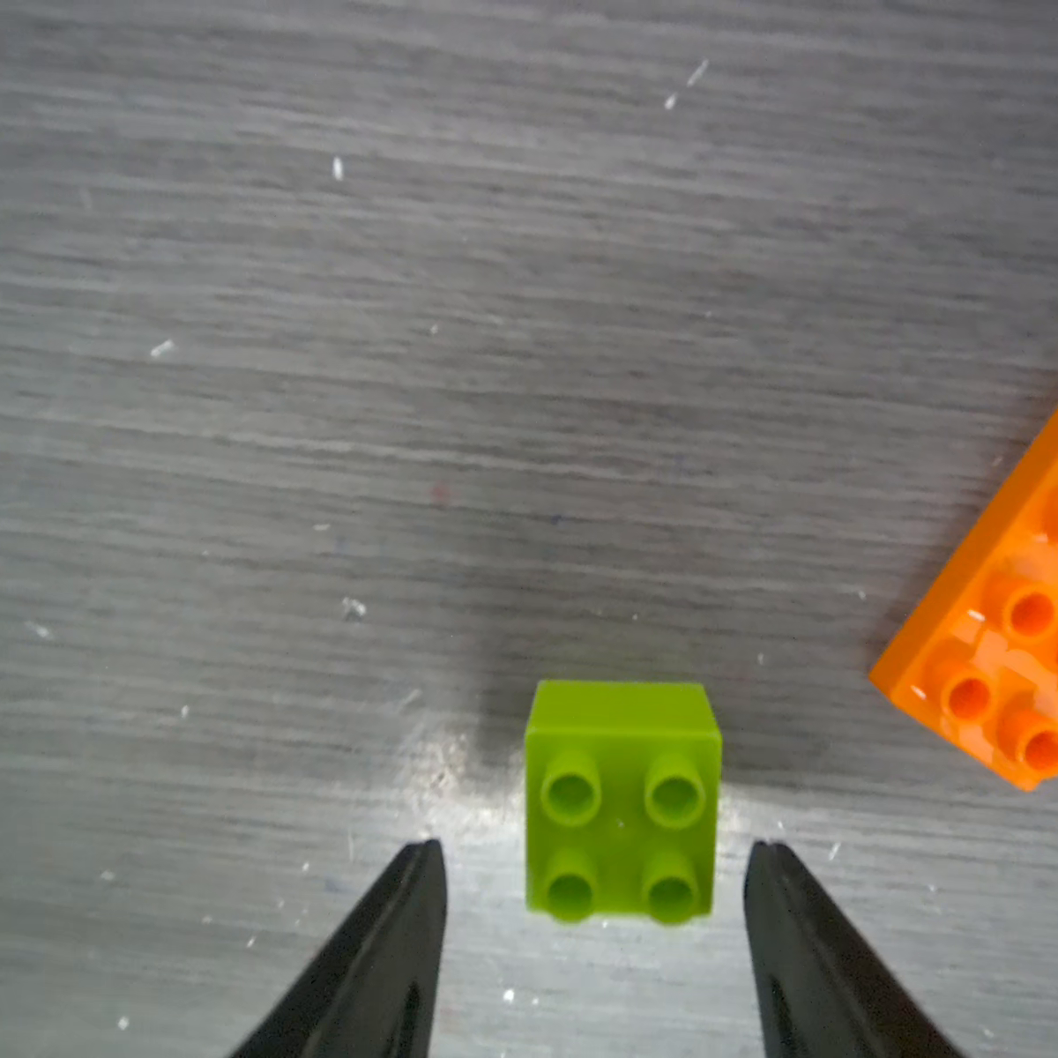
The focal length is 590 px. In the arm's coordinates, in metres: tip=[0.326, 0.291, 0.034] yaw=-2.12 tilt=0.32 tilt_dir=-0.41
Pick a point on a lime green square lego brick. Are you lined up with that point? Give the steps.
Lime green square lego brick: pixel (620, 798)
Spot straight below the gripper: (619, 869)
Gap right in the picture ≈ 0.000 m
Gap up in the picture ≈ 0.012 m
Picture right, in the arm's axes = (cos(yaw), sin(yaw)) = (cos(-2.12), sin(-2.12)) = (-0.522, -0.853)
Picture up, in the arm's axes = (-sin(yaw), cos(yaw)) = (0.853, -0.522)
Move = gap right * picture right + gap up * picture up = 0.000 * (-0.522, -0.853) + 0.012 * (0.853, -0.522) = (0.010, -0.006) m
Target = tip + move = (0.326, 0.291) + (0.010, -0.006) = (0.336, 0.285) m
Distance to move = sqrt(0.010^2 + (-0.006)^2) = 0.012 m
Lined up (within 0.02 m)? 0.012 < 0.02, so yes
